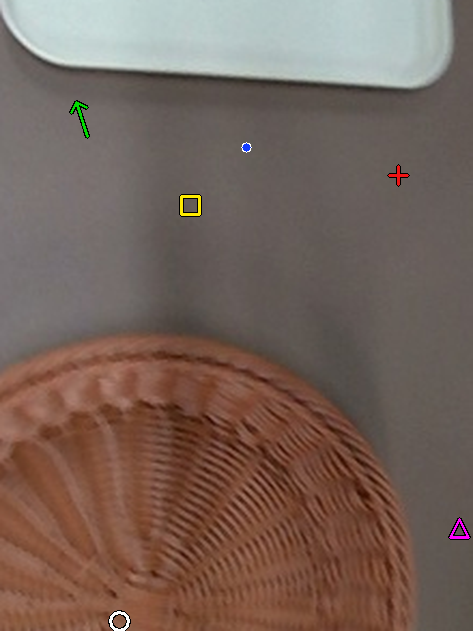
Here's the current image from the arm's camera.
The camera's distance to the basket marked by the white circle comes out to 45cm.
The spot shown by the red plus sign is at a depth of 53cm.
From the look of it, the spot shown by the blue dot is 50cm from the camera.
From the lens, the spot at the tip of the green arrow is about 48cm away.
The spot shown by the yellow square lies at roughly 49cm from the camera.
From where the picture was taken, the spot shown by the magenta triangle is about 52cm away.
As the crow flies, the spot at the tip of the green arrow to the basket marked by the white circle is 28cm.
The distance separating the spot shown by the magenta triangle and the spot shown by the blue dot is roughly 27cm.
